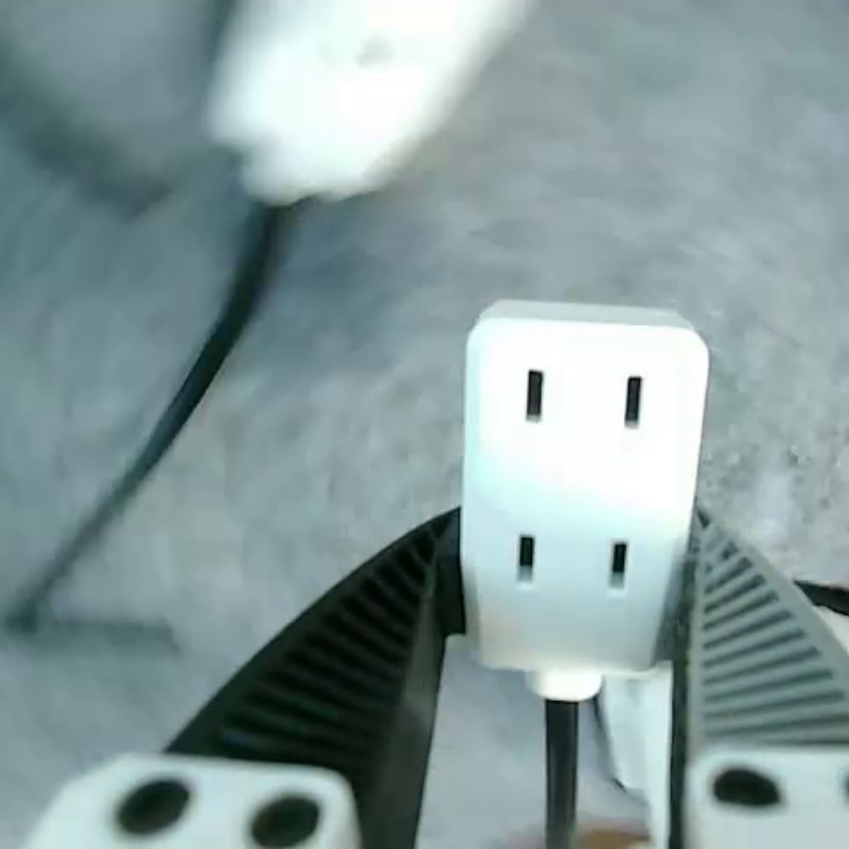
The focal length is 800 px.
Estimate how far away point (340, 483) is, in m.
0.204
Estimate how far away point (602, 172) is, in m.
0.175
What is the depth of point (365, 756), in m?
0.084
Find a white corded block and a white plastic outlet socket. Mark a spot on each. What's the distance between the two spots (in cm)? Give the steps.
White corded block: at (584, 397), depth: about 10.6 cm
White plastic outlet socket: at (329, 92), depth: about 16.1 cm
Gap in the image plane: about 7.9 cm
Depth gap = 16.1 - 10.6 = 5.5 cm
Total distance = sqrt(gap in the image plane^2 + depth gap^2) = sqrt(7.9^2 + 5.5^2) = 9.6 cm
